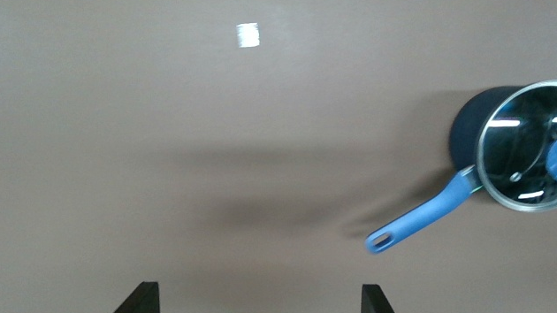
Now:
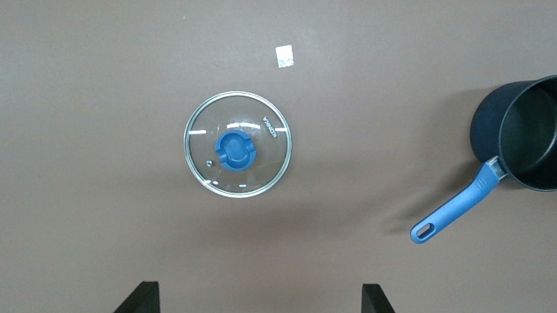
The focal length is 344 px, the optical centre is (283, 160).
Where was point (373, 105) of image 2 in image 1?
[344, 98]
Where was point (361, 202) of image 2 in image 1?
[322, 202]
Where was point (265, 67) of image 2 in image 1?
[226, 46]
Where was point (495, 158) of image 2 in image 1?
[470, 168]
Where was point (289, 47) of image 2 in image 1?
[254, 25]
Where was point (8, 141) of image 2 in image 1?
out of view
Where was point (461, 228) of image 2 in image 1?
[430, 238]
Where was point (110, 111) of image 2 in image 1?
[53, 81]
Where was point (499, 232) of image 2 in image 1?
[469, 246]
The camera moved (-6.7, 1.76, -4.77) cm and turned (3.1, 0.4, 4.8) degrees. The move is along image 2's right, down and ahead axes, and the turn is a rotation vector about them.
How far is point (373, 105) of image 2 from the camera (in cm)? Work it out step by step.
In image 1: (344, 98)
Lens distortion: small
Corrected for the turn = (344, 98) rotated by (-3.1, -0.4, -4.8) degrees = (336, 112)
Shift in x = 336 - 373 = -37 px
Pixels from centre = 336 - 283 = 53 px
Depth = (focal length * move right - pixels from centre * move ahead) / shift = (344 * (-6.7) - 53 * (-4.77)) / (-37) = (-2304.8 - (-252.81)) / (-37) = -2051.99 / (-37) = 55.5 cm
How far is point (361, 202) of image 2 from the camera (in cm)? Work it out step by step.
In image 1: (322, 202)
Lens distortion: small
Corrected for the turn = (322, 202) rotated by (-3.1, -0.4, -4.8) degrees = (324, 218)
Shift in x = 324 - 361 = -37 px
Pixels from centre = 324 - 283 = 41 px
Depth = (focal length * move right - pixels from centre * move ahead) / shift = (344 * (-6.7) - 41 * (-4.77)) / (-37) = (-2304.8 - (-195.57)) / (-37) = -2109.23 / (-37) = 57.0 cm
